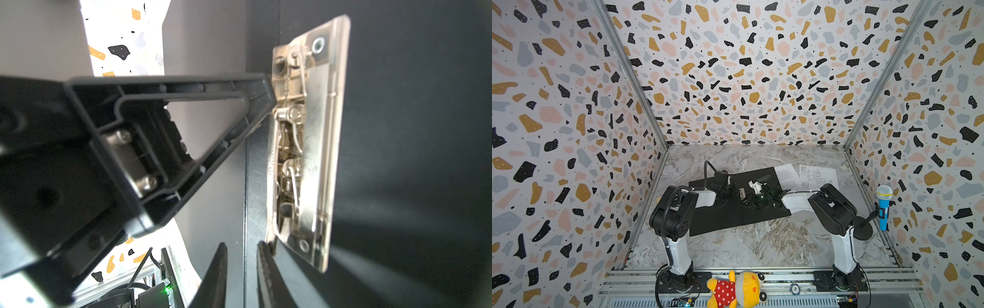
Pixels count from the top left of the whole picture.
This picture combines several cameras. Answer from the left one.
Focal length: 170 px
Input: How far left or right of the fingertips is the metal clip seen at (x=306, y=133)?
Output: right 3 centimeters
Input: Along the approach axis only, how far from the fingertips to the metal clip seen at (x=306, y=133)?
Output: 1 centimeter
